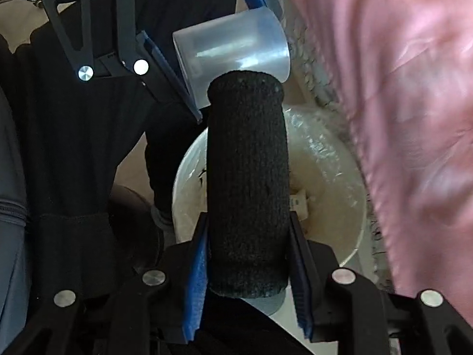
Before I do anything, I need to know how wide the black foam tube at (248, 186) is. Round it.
Approximately 1 in

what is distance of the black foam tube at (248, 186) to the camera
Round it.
Approximately 4 in

